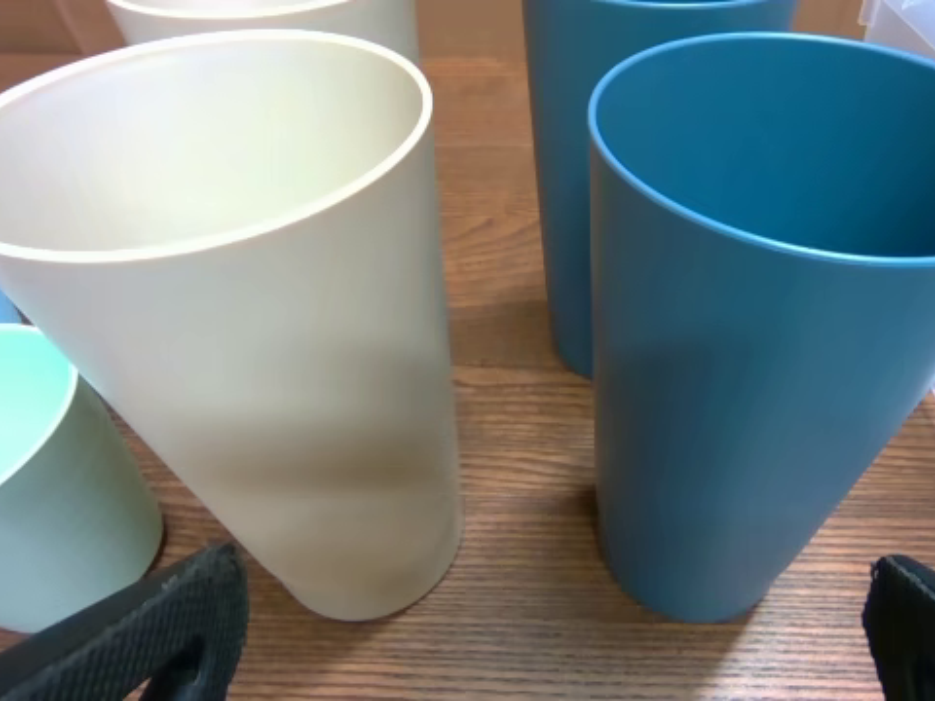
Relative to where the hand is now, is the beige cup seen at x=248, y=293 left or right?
Left
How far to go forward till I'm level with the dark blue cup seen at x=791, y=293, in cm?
About 2.3 cm
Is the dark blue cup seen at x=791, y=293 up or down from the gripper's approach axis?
Up
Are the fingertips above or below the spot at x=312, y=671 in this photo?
Above
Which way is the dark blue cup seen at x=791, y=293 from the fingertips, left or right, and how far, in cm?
3.7 cm right
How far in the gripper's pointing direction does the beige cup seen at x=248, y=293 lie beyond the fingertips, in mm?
About 28 mm
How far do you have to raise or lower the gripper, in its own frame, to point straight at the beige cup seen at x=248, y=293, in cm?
3.5 cm up
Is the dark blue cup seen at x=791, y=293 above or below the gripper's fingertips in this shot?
Above
